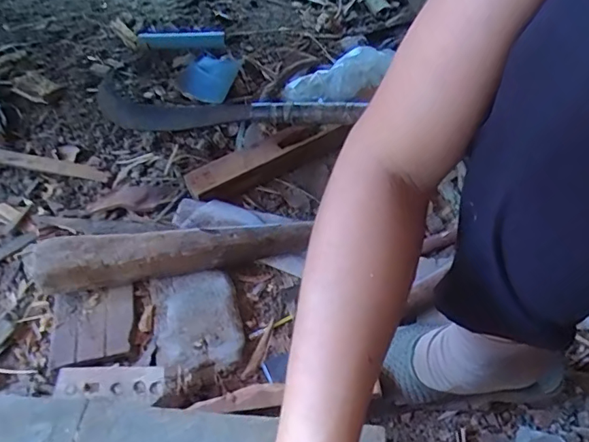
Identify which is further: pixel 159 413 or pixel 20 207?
pixel 20 207

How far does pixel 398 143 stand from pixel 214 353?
362 millimetres

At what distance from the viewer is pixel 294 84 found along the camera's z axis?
30.40 inches

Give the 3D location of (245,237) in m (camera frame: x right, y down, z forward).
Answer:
(-0.060, 0.020, 0.609)

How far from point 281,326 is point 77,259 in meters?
0.242

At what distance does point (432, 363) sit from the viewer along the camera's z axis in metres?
0.486

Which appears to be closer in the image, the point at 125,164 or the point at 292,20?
the point at 125,164

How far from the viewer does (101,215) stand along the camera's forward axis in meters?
0.679

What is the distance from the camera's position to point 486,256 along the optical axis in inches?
10.98

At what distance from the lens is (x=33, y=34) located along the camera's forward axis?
39.56 inches

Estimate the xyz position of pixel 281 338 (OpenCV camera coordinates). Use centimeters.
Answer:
(-1.4, 13.5, 57.9)

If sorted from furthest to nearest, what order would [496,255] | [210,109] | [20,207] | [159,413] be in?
[210,109] → [20,207] → [159,413] → [496,255]

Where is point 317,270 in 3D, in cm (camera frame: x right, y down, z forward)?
(1.3, 2.9, 29.5)

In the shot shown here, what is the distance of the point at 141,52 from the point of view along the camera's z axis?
0.864 metres

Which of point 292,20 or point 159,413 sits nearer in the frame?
point 159,413

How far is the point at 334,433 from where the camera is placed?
0.272 meters

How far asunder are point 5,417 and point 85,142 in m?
0.468

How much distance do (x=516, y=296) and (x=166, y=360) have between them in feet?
1.273

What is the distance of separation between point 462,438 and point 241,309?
0.278m

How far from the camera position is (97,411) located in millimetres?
425

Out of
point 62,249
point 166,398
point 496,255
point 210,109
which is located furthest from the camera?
point 210,109

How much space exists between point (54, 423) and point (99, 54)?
0.676 metres

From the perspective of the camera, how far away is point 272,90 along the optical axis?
771mm
